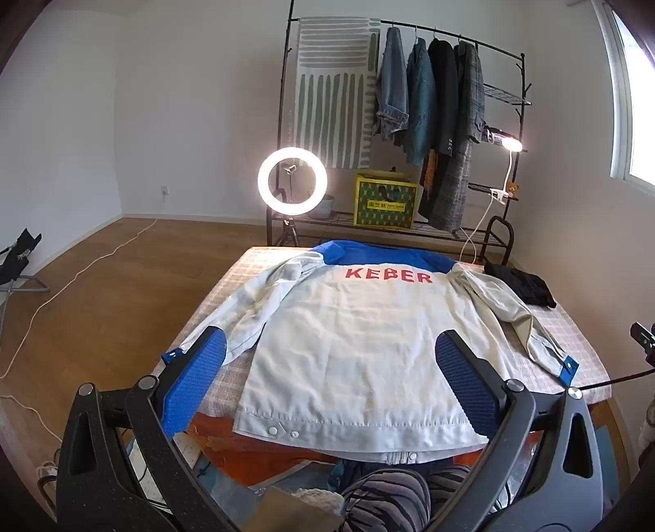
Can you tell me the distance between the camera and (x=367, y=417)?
0.332 m

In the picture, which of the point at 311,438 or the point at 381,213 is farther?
the point at 381,213

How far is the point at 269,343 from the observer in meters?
0.475

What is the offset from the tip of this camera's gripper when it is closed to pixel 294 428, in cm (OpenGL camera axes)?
(-4.9, -22.6, -19.5)

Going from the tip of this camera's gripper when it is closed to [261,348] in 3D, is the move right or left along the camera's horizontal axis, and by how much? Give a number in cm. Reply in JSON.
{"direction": "left", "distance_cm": 12.6}

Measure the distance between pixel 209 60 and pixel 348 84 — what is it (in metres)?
1.282

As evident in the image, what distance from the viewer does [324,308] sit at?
59.4 cm

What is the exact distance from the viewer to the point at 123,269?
50.97 inches

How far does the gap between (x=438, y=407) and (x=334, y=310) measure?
32.5 centimetres

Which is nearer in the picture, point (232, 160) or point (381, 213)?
point (381, 213)

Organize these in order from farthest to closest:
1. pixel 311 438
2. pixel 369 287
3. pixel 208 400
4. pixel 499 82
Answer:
pixel 499 82, pixel 369 287, pixel 208 400, pixel 311 438

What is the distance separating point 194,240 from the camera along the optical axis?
5.653ft

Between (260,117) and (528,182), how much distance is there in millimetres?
2162

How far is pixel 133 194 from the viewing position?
6.753 ft

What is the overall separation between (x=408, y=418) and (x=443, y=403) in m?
0.078

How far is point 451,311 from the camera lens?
0.592m

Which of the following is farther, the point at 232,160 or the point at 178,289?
the point at 232,160

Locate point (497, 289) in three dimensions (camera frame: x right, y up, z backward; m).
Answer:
(0.543, -0.093, -0.669)

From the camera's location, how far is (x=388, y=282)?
0.706 metres

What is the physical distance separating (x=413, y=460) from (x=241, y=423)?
0.909ft

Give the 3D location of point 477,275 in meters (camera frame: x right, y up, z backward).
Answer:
(0.526, -0.053, -0.772)

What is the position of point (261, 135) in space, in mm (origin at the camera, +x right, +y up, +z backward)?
(-476, 911, -1648)

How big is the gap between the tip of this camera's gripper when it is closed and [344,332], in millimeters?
411

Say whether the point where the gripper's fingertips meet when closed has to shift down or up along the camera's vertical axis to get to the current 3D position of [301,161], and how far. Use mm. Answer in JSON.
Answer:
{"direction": "up", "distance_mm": 416}

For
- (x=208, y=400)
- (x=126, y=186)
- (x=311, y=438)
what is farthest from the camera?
(x=126, y=186)

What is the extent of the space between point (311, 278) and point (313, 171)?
44.7cm

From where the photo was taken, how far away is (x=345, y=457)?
0.986ft
